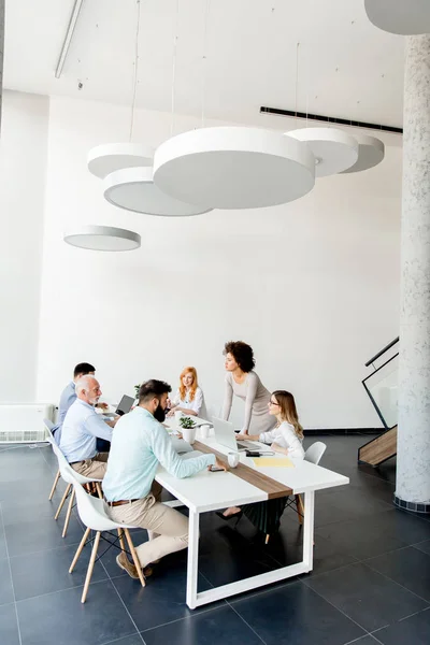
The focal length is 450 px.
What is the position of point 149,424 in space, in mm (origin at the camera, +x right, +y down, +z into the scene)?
(-413, 646, 2875)

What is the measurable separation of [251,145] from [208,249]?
537 cm

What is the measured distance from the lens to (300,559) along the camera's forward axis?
135 inches

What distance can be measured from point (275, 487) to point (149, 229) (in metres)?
5.27

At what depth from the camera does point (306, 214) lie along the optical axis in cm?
797

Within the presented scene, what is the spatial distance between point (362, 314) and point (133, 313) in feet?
13.6

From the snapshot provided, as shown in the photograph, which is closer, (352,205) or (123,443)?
(123,443)

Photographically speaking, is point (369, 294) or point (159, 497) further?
point (369, 294)

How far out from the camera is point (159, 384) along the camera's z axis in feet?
10.0

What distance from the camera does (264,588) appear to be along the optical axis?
3.01 meters

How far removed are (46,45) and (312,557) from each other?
20.4ft

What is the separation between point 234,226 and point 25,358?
3.93 metres

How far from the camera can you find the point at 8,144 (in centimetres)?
664

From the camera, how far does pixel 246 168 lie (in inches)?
94.9

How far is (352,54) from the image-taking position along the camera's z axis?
18.5 ft

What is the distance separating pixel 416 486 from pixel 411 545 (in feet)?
3.08

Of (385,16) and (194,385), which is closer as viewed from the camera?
(385,16)

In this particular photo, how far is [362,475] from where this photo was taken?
5723 mm

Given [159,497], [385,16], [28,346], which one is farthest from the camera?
[28,346]

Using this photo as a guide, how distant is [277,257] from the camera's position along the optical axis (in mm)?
7848

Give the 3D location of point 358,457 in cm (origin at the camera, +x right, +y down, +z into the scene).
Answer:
(203, 191, 640)

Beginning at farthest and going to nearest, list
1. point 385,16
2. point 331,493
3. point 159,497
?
point 331,493, point 159,497, point 385,16

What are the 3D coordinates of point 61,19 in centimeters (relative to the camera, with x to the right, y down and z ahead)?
(-172, -340, 508)
